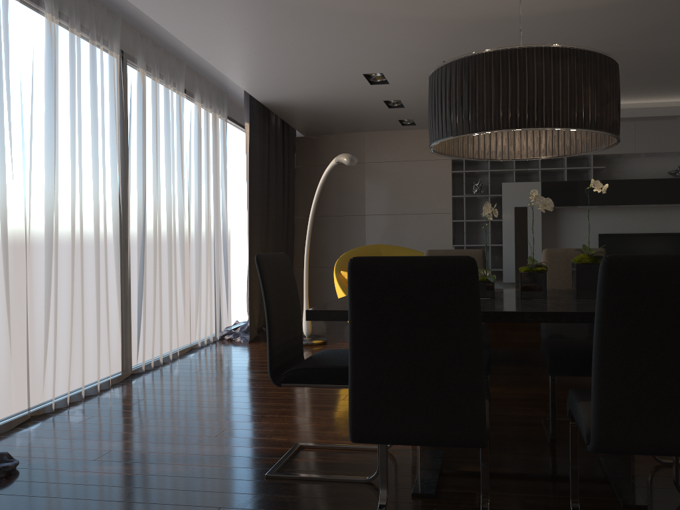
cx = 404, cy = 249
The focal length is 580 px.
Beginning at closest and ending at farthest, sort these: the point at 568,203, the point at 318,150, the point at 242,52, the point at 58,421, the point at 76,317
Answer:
the point at 58,421 → the point at 76,317 → the point at 242,52 → the point at 568,203 → the point at 318,150

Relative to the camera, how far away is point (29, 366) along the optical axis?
131 inches

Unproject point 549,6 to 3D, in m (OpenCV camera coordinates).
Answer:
(0.92, -1.54, 3.71)

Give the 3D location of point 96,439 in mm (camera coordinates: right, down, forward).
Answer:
(-1606, 991, 3047)

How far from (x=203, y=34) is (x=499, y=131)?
2.86m

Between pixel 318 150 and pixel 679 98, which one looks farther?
pixel 318 150

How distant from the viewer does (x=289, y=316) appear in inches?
106

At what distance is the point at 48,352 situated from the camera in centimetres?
350

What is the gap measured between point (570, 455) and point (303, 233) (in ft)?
20.8

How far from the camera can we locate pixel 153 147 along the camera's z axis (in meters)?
4.77

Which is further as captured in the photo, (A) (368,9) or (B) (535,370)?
(A) (368,9)

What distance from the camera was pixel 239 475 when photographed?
2.55m

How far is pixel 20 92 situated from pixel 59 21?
2.28ft

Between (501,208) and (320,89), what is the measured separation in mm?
3224

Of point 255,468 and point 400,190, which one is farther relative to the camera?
point 400,190

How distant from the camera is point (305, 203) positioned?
8041mm

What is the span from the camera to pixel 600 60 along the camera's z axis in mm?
2204

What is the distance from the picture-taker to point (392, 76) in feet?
17.1

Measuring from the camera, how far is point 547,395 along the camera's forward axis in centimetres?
247

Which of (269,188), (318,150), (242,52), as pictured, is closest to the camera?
(242,52)

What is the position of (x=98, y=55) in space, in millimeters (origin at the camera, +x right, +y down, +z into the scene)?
(-2119, -1344, 4052)

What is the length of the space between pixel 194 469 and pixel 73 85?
2.57 meters

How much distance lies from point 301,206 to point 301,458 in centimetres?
563
